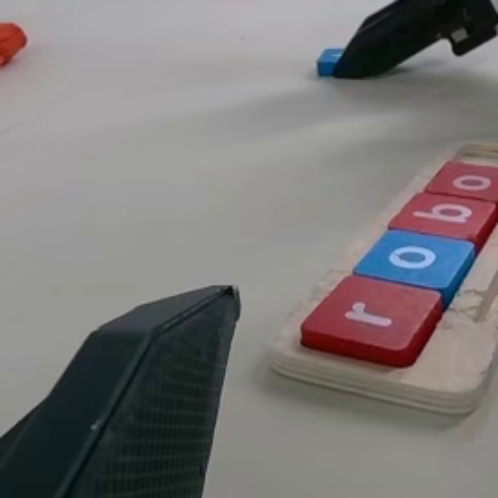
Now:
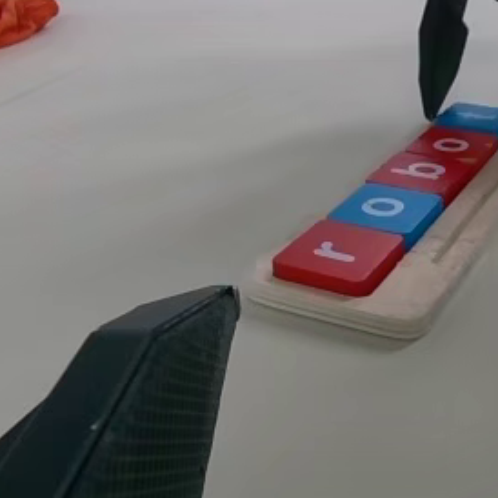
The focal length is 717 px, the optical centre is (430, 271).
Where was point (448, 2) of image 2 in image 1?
moved
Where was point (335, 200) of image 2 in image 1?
[357, 251]
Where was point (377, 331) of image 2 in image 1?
[424, 405]
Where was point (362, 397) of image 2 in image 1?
[421, 488]
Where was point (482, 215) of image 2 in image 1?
out of view
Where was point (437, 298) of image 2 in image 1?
[488, 365]
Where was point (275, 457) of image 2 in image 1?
out of view
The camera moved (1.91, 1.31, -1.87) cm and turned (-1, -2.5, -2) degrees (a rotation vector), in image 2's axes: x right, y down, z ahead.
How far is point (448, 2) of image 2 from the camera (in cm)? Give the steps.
In image 1: it moved, so can't triangulate
Depth by eye: about 30.7 cm
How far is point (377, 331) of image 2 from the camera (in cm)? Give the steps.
In image 1: (424, 405)
Lens distortion: small
Corrected for the turn = (424, 405) rotated by (1, 2.5, 2) degrees = (451, 392)
Parallax in x = 451 - 377 = 74 px
Pixels from centre = 451 - 430 = 21 px
Depth = (focal length * move right - pixels from centre * move ahead) / parallax = (717 * 1.91 - 21 * (-1.87)) / 74 = (1369.47 - (-39.27)) / 74 = 1408.74 / 74 = 19.0 cm
